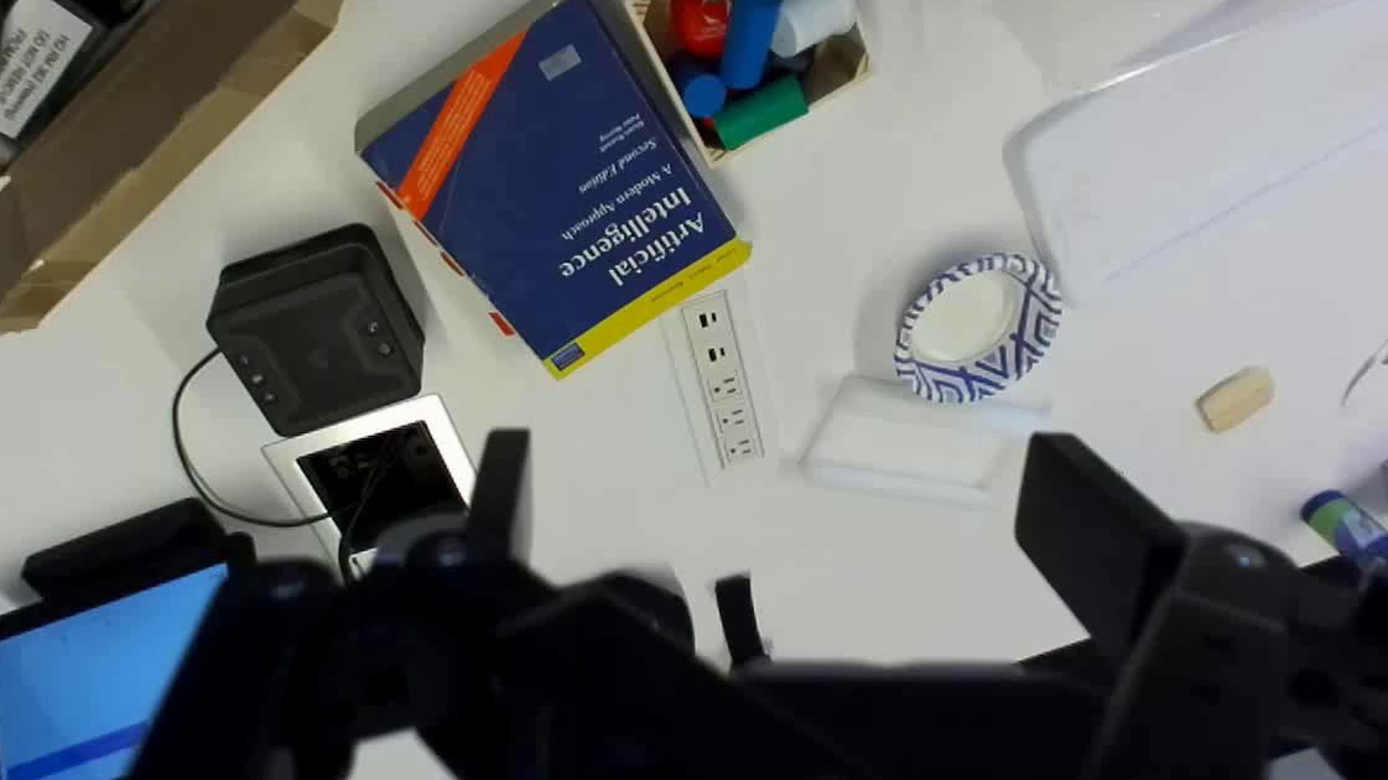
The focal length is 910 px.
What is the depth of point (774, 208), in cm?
73.0
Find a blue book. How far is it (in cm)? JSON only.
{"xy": [571, 186], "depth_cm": 64.5}
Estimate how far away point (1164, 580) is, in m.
0.120
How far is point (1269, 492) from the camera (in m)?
1.023
